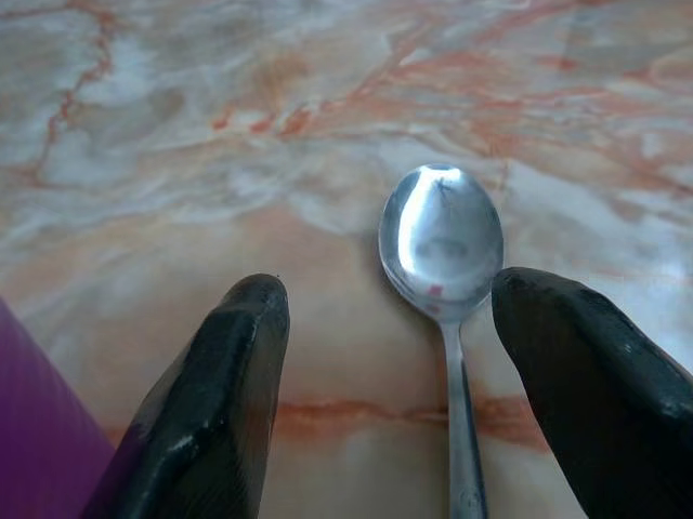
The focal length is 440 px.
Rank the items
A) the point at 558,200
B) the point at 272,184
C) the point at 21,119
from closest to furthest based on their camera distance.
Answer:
the point at 558,200 → the point at 272,184 → the point at 21,119

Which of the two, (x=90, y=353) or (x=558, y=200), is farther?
(x=558, y=200)

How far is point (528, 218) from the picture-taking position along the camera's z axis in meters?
0.153

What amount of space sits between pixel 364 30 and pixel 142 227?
0.214m

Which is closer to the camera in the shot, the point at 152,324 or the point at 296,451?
the point at 296,451

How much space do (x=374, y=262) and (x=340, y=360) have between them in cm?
3.7

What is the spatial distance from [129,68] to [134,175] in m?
0.135

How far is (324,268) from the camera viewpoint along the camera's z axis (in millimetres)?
144

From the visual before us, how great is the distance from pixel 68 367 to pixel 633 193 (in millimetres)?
195

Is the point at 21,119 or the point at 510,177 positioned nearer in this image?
the point at 510,177

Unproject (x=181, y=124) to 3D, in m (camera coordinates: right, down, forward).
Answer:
(-0.085, -0.067, 0.223)

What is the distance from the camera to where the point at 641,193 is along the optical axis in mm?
159

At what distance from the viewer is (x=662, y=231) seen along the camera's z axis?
0.145 metres

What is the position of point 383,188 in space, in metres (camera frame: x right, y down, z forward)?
(0.014, -0.026, 0.171)

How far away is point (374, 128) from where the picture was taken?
0.674 ft

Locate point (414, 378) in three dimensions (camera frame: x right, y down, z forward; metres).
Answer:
(0.017, 0.032, 0.114)

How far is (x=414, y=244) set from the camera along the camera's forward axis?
0.139 meters

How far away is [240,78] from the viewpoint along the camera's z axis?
0.258m

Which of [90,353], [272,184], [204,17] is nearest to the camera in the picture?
[90,353]

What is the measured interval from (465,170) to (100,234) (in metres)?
0.143

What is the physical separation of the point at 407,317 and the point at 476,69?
17.6 cm

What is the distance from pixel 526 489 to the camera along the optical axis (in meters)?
0.091

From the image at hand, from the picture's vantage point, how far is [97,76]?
28.0 cm
